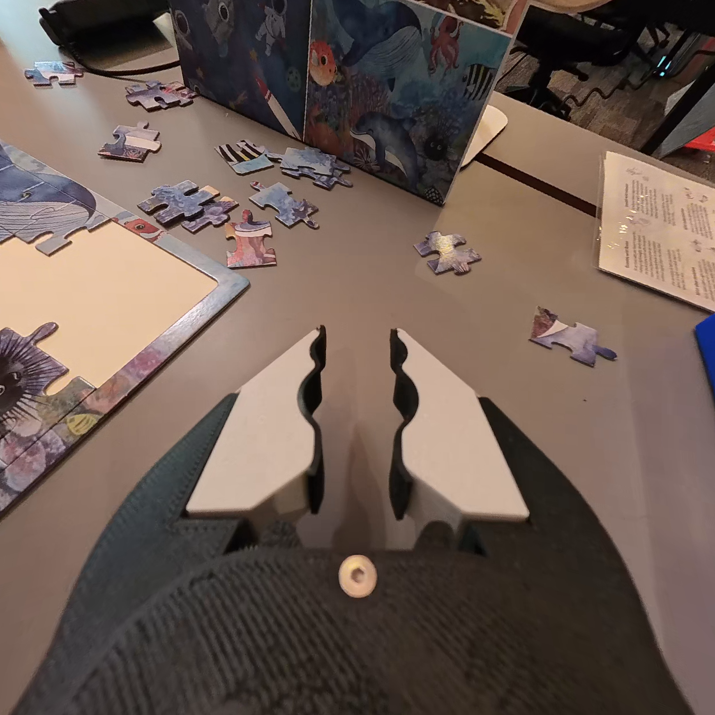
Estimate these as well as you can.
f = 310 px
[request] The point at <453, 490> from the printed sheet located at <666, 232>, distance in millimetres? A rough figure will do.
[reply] I get 395 mm.
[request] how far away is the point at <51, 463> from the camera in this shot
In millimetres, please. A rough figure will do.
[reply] The point at <51, 463> sits about 151 mm away.
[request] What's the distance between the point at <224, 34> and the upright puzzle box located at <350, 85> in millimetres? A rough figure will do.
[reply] The distance is about 130 mm.
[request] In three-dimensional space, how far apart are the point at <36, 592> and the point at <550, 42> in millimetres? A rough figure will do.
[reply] Straight line: 2239 mm.
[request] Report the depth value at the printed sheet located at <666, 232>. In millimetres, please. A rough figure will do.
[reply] About 303 mm.
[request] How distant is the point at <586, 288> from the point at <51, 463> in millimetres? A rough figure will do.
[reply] 366 mm or so.
